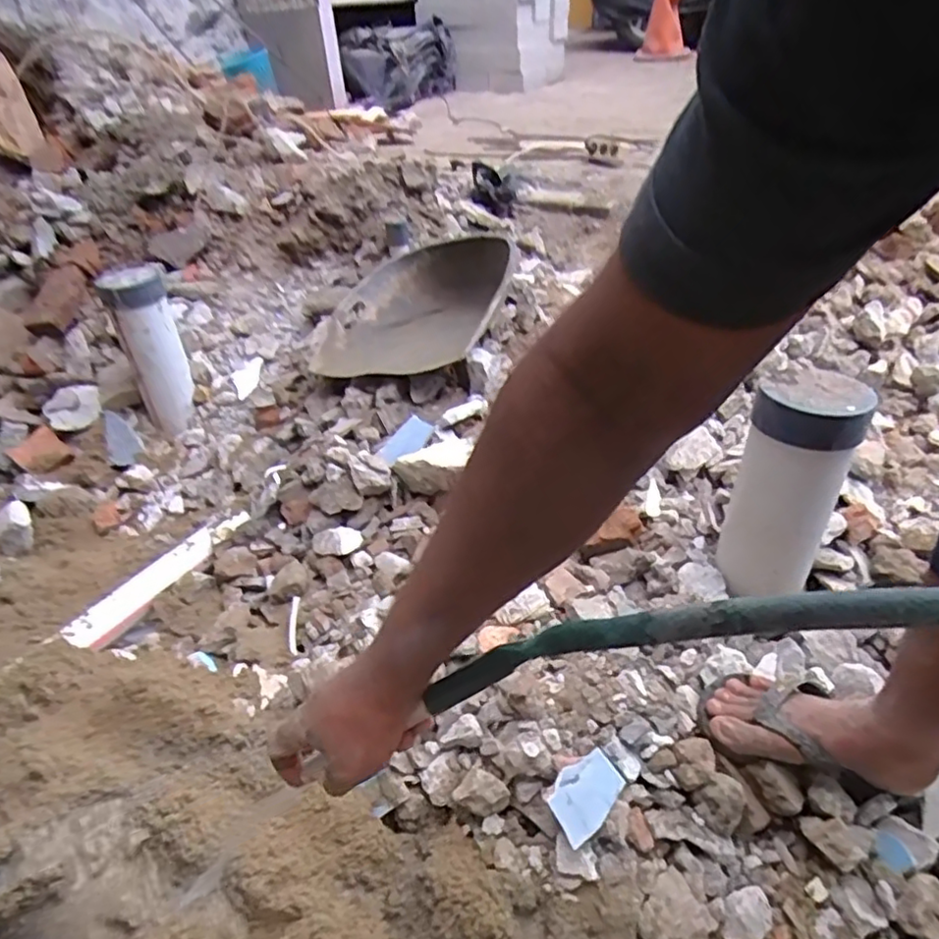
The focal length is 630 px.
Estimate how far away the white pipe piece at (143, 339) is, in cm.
139.6
